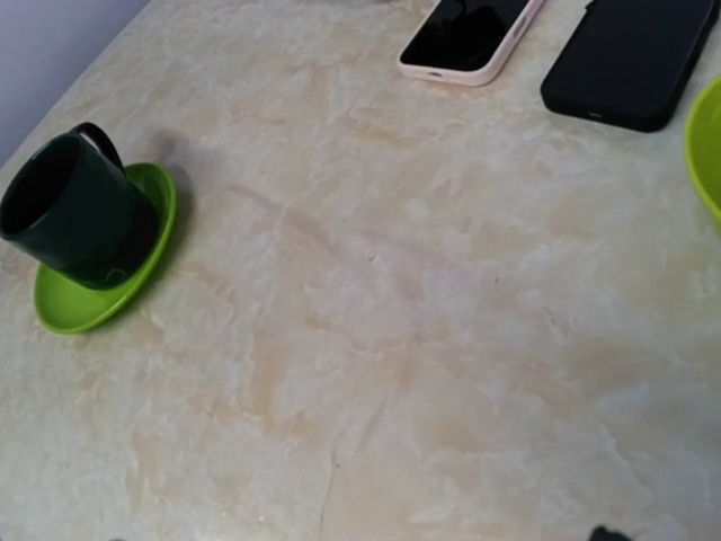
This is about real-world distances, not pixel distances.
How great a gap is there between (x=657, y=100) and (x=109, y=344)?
37.4 centimetres

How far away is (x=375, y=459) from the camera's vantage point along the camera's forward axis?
260 mm

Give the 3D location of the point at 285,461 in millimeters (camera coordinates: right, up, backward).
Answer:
(-35, -96, -279)

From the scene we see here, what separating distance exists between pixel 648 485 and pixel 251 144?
0.342 m

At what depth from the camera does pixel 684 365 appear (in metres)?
0.219

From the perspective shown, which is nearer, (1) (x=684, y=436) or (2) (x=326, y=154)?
(1) (x=684, y=436)

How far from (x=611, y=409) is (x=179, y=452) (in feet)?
0.747

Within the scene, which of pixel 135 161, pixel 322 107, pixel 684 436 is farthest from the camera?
pixel 135 161

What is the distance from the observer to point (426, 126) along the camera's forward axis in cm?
35.2

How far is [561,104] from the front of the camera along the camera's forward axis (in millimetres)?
304

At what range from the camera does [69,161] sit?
391 mm

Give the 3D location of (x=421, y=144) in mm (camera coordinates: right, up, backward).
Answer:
(41, 77, -346)

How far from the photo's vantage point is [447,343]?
0.897ft

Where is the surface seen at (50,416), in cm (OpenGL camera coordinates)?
(-21.8, -10.4, -37.5)

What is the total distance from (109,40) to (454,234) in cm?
63.3

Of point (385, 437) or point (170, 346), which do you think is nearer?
point (385, 437)

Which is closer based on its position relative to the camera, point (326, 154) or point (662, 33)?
point (662, 33)

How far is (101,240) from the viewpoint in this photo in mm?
370

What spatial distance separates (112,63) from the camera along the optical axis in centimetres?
63.9

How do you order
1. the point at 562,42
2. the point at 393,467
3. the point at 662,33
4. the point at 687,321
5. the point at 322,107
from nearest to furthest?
the point at 687,321
the point at 393,467
the point at 662,33
the point at 562,42
the point at 322,107

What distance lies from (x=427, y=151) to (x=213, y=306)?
0.163 m

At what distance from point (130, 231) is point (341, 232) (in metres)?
0.157

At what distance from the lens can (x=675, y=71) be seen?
276mm
